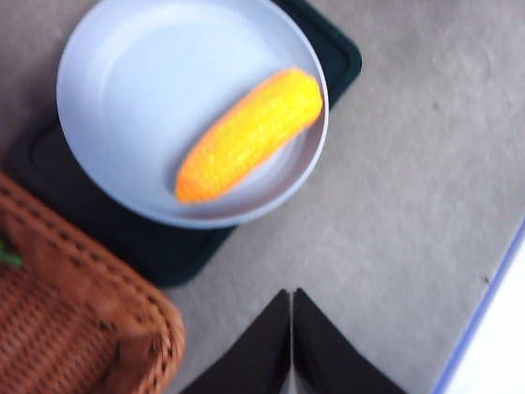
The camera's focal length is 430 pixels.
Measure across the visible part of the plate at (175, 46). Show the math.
Physical size ≈ 20.4 cm
Edge pixels: (57, 101), (327, 101)
Size in the image = 327 - 57 = 270 px
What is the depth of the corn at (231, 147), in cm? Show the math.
Physical size ≈ 14.1 cm
Edge pixels: (175, 192), (314, 81)
Size in the image = √((314 - 175)² + (192 - 81)²) = 178 px
Distance = focal length · physical size / size in the image = 430 · 14.1 / 178 = 34.1 cm
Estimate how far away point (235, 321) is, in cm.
33.0
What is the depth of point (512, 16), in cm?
46.0
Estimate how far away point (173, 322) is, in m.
0.260
